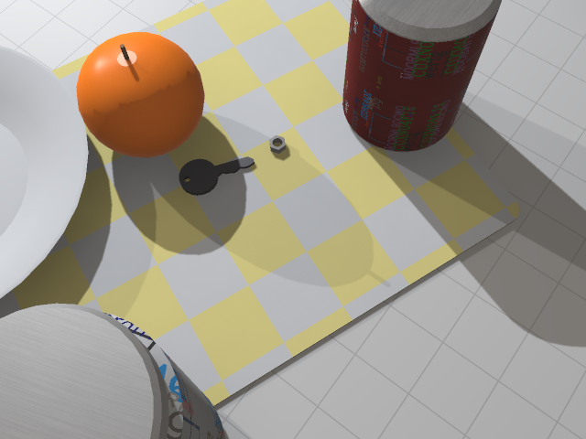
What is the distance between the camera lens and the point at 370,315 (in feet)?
1.129

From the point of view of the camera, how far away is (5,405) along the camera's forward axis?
18.2 centimetres

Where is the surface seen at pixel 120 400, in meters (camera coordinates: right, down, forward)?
(-0.052, 0.054, 0.182)

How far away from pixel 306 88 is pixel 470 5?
13.9 cm

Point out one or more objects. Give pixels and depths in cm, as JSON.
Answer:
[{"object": "key", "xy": [208, 174], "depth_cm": 37.8}]

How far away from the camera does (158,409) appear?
18.2cm

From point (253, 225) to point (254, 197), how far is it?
19mm

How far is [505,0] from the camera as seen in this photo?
44.1cm

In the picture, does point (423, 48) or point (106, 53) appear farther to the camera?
point (106, 53)

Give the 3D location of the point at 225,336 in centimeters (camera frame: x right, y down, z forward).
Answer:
(-3.7, 6.5, 33.9)

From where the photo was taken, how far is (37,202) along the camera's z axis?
1.200 ft

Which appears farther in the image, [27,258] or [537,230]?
[537,230]

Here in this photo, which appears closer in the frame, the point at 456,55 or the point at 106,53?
the point at 456,55

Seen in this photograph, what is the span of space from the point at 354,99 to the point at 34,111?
0.670 ft

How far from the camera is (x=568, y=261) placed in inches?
14.02

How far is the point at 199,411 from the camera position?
0.237 m

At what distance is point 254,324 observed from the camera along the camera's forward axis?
1.119 ft

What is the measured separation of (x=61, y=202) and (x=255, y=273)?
0.120 metres
